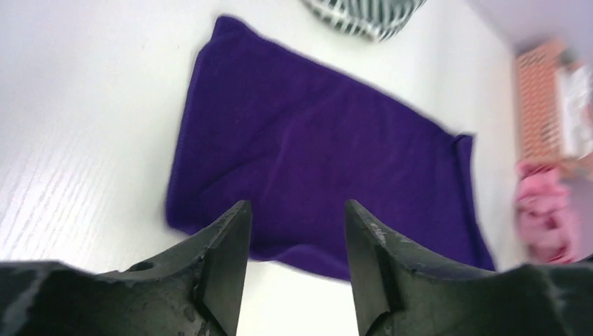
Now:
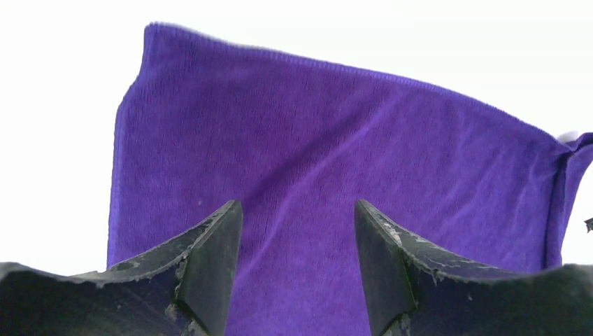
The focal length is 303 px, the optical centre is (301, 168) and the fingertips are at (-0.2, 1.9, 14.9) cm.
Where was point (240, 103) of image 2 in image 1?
[262, 67]
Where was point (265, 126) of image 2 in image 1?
[276, 83]
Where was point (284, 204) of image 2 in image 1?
[288, 129]
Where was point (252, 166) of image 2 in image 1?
[268, 105]
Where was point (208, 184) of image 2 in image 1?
[242, 111]
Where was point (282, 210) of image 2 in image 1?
[287, 132]
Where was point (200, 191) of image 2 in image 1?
[238, 114]
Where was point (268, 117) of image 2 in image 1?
[277, 79]
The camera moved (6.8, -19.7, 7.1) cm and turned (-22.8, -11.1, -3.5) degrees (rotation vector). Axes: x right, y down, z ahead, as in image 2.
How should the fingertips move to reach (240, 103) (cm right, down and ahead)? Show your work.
Match in image 1: (262, 67)
Lens distortion: small
Without the rotation = (262, 67) rotated by (22.8, 11.1, 3.5) degrees = (332, -98)
Disparity in y = -98 - 103 = -201 px
Pixels from centre = -98 - 168 = -266 px
Depth = (focal length * move down - pixels from centre * move ahead) / disparity = (303 * (-19.7) - (-266) * 7.1) / (-201) = (-5969.1 - (-1888.6)) / (-201) = -4080.5 / (-201) = 20.3 cm
Right of the camera = (x - centre x) * depth / focal length = (240 - 301) * 20.3 / 303 = -4.1 cm
Down from the camera = (y - centre y) * depth / focal length = (103 - 168) * 20.3 / 303 = -4.4 cm
From the fingertips = (right, down, depth) - fingertips = (-4.1, -4.4, 20.3) - (-0.2, 1.9, 14.9) = (-3.9, -6.3, 5.4) cm
Between the fingers? no
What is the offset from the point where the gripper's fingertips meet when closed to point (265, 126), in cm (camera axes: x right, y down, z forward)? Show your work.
Match in image 1: (276, 83)
Lens distortion: small
Without the rotation = (276, 83) rotated by (22.8, 11.1, 3.5) degrees = (348, -74)
Disparity in y = -74 - 126 = -200 px
Pixels from centre = -74 - 168 = -242 px
Depth = (focal length * move down - pixels from centre * move ahead) / disparity = (303 * (-19.7) - (-242) * 7.1) / (-200) = (-5969.1 - (-1718.2)) / (-200) = -4250.9 / (-200) = 21.3 cm
Right of the camera = (x - centre x) * depth / focal length = (265 - 301) * 21.3 / 303 = -2.5 cm
Down from the camera = (y - centre y) * depth / focal length = (126 - 168) * 21.3 / 303 = -3.0 cm
From the fingertips = (right, down, depth) - fingertips = (-2.5, -3.0, 21.3) - (-0.2, 1.9, 14.9) = (-2.3, -4.9, 6.4) cm
Between the fingers? no
